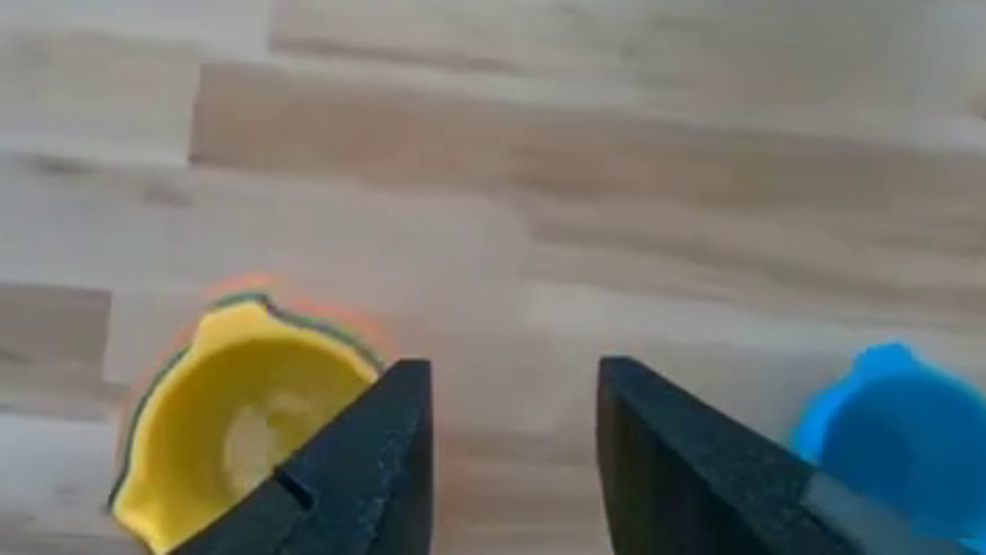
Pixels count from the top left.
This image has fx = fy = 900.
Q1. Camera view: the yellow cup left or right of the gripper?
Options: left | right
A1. left

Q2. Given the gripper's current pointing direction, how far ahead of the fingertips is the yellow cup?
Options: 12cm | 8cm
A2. 12cm

